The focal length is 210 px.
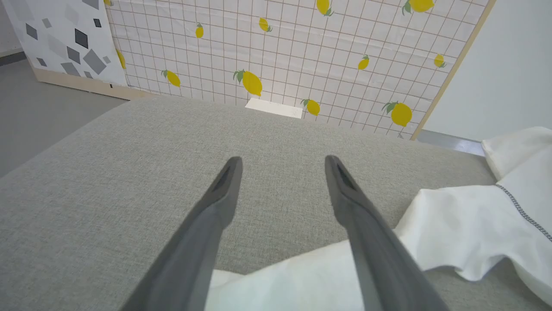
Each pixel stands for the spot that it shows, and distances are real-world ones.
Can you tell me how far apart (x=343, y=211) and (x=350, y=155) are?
208mm

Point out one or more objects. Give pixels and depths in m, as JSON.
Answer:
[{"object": "grid-patterned screen", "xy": [302, 43], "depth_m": 0.736}]

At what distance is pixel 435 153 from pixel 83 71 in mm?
1350

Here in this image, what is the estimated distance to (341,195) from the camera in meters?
0.089

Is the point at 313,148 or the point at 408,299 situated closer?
the point at 408,299

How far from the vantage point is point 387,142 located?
33.0cm

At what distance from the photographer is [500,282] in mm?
160

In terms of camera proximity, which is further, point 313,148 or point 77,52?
point 77,52

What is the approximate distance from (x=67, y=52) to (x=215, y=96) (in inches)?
27.77

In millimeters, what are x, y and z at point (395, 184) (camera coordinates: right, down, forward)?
(143, 44, 244)

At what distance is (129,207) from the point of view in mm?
184

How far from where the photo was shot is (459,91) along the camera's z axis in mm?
896

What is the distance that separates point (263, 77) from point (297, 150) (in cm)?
62.7

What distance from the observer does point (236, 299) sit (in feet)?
0.442

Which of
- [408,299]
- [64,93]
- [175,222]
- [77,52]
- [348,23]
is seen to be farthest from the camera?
[64,93]

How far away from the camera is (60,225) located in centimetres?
16.5

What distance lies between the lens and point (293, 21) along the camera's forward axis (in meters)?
0.701

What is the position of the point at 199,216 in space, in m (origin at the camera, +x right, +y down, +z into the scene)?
(-0.026, 0.024, 0.074)
